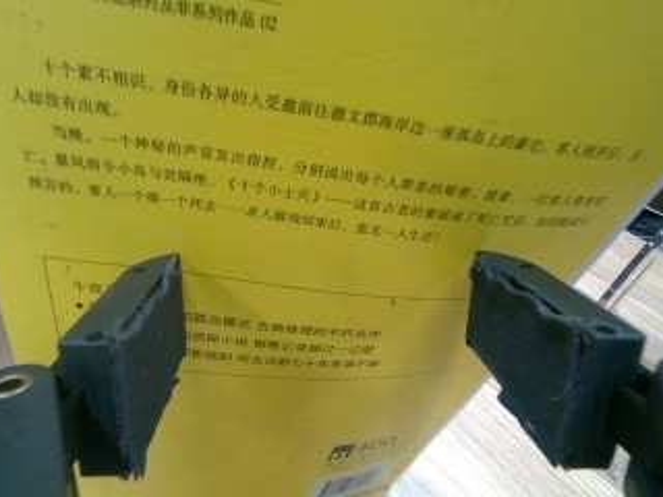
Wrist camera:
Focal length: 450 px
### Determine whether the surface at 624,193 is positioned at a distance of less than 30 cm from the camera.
Yes.

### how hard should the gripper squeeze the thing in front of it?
Gently, to avoid creasing it

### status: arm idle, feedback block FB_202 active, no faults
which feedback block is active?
FB_202

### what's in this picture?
A yellow book cover printed with Chinese text, seen between two dark gripper fingers.

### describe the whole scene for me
A yellow book cover with dark Chinese text fills most of the view, with part of a barcode near the bottom. Two dark gripper fingers come in from the left and right in front of it. A light wood-look surface shows at the lower right.

